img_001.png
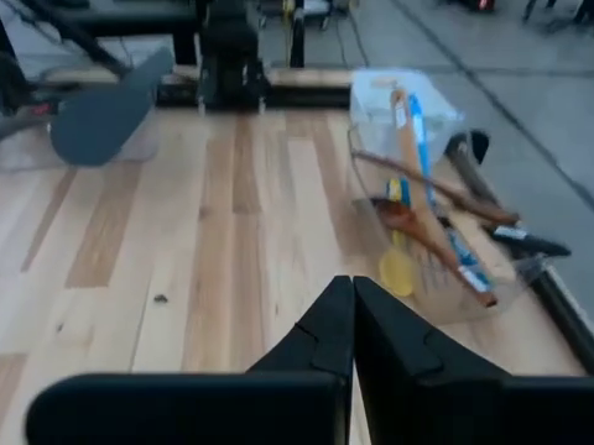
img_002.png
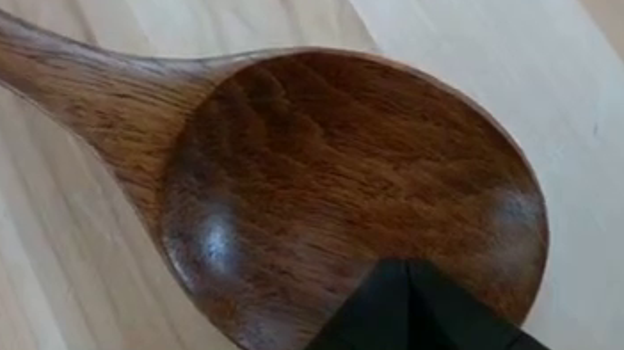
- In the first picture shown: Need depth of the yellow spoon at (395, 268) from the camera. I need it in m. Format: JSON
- {"result_m": 0.46}
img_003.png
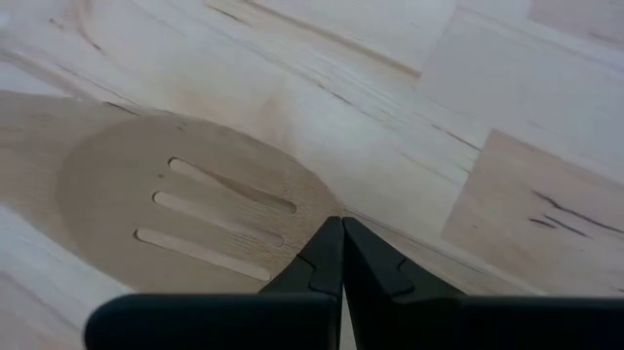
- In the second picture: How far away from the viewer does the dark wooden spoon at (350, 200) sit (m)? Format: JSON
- {"result_m": 0.10}
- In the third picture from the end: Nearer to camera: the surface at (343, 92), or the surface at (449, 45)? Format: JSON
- {"result": "surface at (343, 92)"}
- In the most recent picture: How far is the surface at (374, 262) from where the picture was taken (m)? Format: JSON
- {"result_m": 0.07}
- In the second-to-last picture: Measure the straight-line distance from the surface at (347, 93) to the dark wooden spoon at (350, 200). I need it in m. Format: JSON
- {"result_m": 0.02}
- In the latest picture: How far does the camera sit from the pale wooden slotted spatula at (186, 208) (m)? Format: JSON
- {"result_m": 0.12}
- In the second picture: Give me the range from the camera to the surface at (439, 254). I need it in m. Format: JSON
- {"result_m": 0.10}
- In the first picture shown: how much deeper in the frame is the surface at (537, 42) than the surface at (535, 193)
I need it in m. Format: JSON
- {"result_m": 1.81}
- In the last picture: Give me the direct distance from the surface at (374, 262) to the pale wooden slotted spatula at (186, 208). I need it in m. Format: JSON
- {"result_m": 0.08}
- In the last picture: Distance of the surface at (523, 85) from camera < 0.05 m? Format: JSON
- {"result": false}
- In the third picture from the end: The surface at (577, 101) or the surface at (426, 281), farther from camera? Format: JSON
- {"result": "surface at (577, 101)"}
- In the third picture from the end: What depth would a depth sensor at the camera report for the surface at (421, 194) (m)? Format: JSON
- {"result_m": 0.47}
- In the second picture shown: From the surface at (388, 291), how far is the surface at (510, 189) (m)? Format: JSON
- {"result_m": 0.03}
